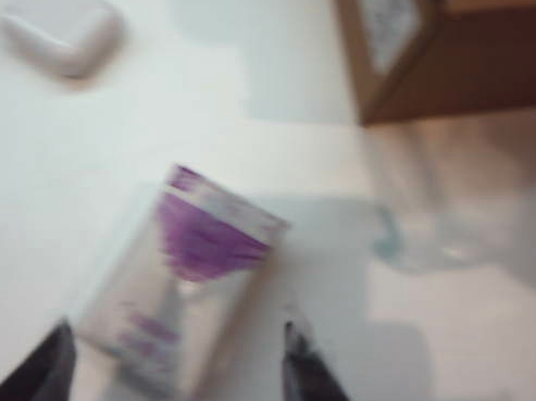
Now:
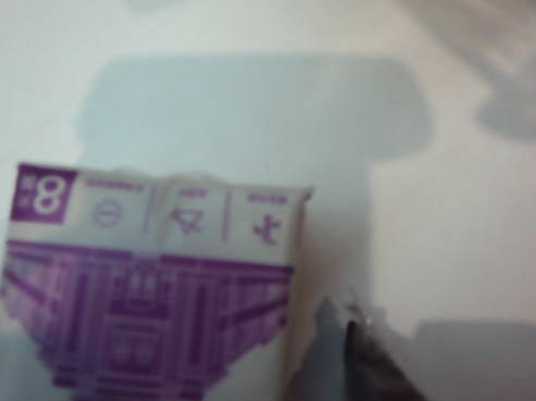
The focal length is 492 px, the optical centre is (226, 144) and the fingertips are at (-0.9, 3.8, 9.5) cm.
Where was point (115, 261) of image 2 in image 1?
[204, 216]
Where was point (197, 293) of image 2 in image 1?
[222, 239]
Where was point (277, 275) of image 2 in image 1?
[258, 245]
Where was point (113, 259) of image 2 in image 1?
[204, 215]
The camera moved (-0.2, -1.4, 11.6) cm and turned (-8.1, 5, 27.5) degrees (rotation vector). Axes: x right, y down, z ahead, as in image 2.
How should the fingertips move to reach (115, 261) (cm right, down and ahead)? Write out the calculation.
In image 1: (204, 216)
Lens distortion: small
Corrected for the turn = (204, 216) rotated by (8.1, -5, -27.5) degrees = (182, 161)
Disparity in y = 161 - 261 = -100 px
Pixels from centre = 161 - 144 = 17 px
Depth = (focal length · move down - pixels from centre · move ahead) / disparity = (492 · (-1.4) - 17 · 11.6) / (-100) = (-688.8 - 197.2) / (-100) = -886 / (-100) = 8.9 cm
Right of the camera = (x - centre x) · depth / focal length = (115 - 226) · 8.9 / 492 = -2.0 cm
Down from the camera = (y - centre y) · depth / focal length = (261 - 144) · 8.9 / 492 = 2.1 cm
Offset = (right, down, depth) - fingertips = (-2.0, 2.1, 8.9) - (-0.9, 3.8, 9.5) = (-1.1, -1.7, -0.6) cm
Between the fingers? maybe
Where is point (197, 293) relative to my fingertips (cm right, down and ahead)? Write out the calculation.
In image 1: (222, 239)
Lens distortion: small
Corrected for the turn = (222, 239) rotated by (8.1, -5, -27.5) degrees = (208, 172)
Disparity in y = 172 - 293 = -121 px
Pixels from centre = 172 - 144 = 28 px
Depth = (focal length · move down - pixels from centre · move ahead) / disparity = (492 · (-1.4) - 28 · 11.6) / (-121) = (-688.8 - 324.8) / (-121) = -1013.6 / (-121) = 8.4 cm
Right of the camera = (x - centre x) · depth / focal length = (197 - 226) · 8.4 / 492 = -0.5 cm
Down from the camera = (y - centre y) · depth / focal length = (293 - 144) · 8.4 / 492 = 2.5 cm
Offset = (right, down, depth) - fingertips = (-0.5, 2.5, 8.4) - (-0.9, 3.8, 9.5) = (0.4, -1.3, -1.1) cm
Between the fingers? maybe
